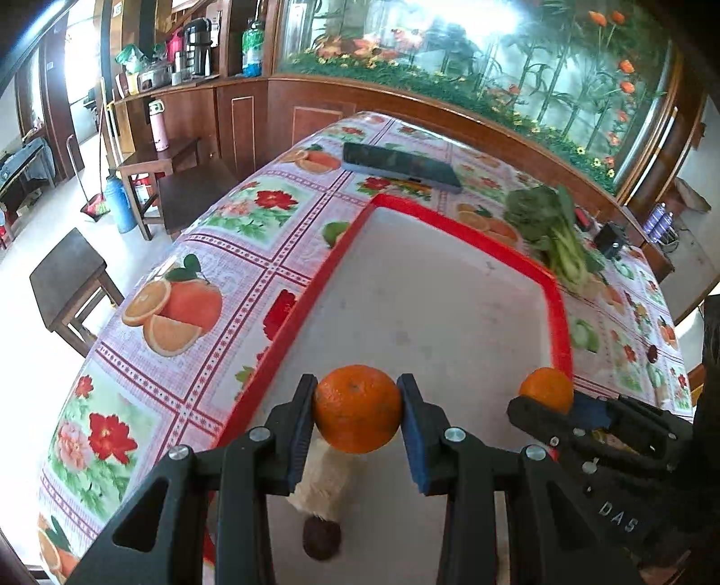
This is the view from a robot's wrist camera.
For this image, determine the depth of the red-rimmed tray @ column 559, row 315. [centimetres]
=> 20.3 centimetres
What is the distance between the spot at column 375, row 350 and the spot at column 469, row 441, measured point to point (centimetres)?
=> 11.2 centimetres
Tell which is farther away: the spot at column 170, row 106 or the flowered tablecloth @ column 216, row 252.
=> the spot at column 170, row 106
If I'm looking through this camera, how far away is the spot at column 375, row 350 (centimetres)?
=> 18.1 centimetres
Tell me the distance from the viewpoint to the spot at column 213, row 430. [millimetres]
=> 133 millimetres
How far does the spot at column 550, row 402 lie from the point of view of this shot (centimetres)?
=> 11.9 centimetres
